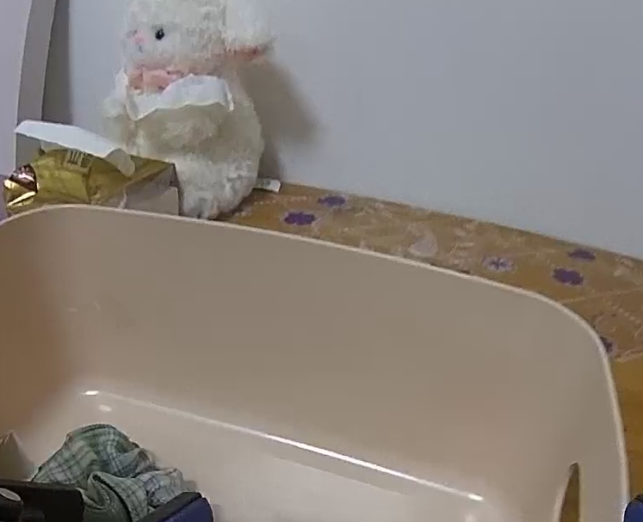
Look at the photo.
**Question:** From where this photo was taken, how far away is the point at (554, 27), in cm? Tell me briefly.
**Answer:** 53 centimetres or so.

**Question:** How long would a straight line from the point at (554, 27) to the point at (45, 215) be, in cm? Tell me briefly.
**Answer:** Roughly 45 centimetres in a straight line.

**Question:** How far away from the viewer does the point at (281, 376) sit, in cm? Tell me briefly.
**Answer:** Roughly 33 centimetres from the viewpoint.

**Question:** Of the point at (153, 169) and the point at (45, 215), which lies nearer to the camera? Tell me briefly.
**Answer:** The point at (45, 215), by the look of it.

**Question:** As seen in the photo, which lies farther from the camera: the point at (497, 436) or the point at (167, 435)? Answer in a sentence.
**Answer:** The point at (167, 435) is the farther one.

**Question:** Are the camera and the point at (361, 261) more than 51 centimetres apart? (Y/N)
**Answer:** N.

